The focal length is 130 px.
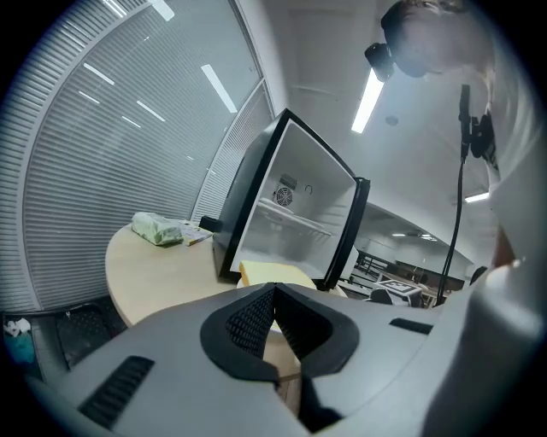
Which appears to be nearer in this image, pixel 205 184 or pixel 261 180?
pixel 261 180

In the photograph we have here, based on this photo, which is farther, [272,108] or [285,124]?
[272,108]

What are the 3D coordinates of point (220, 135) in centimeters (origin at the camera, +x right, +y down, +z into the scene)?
(-45.8, -74.7, 93.5)

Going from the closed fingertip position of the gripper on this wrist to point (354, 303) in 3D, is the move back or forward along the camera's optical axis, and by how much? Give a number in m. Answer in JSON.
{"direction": "back", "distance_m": 0.043}

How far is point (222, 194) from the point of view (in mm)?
1249

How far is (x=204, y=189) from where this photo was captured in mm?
1011

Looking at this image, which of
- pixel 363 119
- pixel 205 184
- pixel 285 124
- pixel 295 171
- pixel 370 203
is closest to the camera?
pixel 285 124

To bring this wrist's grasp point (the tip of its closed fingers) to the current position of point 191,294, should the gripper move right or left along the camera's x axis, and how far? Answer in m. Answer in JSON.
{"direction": "left", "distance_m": 0.172}

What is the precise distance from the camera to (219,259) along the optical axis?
0.316 m

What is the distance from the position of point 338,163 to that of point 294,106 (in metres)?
2.666

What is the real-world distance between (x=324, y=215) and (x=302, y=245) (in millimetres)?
176

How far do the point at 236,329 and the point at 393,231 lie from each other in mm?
4883

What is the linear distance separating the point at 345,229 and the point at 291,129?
1.333 feet

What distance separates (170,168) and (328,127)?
3.062 metres

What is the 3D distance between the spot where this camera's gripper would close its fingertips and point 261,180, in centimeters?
23.3

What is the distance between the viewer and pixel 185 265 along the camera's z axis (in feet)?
0.980

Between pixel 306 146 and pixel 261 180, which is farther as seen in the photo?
pixel 306 146

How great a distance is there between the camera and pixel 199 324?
4.8 cm

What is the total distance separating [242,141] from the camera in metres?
1.226

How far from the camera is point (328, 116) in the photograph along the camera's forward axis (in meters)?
2.096

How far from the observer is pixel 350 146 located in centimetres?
246.8

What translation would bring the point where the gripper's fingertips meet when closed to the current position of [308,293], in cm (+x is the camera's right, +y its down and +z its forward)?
(1.8, 0.0, -2.1)

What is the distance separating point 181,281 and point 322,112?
10.557 feet

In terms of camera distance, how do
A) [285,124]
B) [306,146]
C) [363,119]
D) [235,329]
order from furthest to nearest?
[363,119] → [306,146] → [285,124] → [235,329]

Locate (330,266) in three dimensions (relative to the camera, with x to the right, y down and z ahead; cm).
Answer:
(22.7, 17.8, 48.1)

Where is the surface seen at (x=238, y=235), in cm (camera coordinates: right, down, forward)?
(-8.0, 2.8, 28.3)

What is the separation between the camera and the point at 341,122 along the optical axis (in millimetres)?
2093
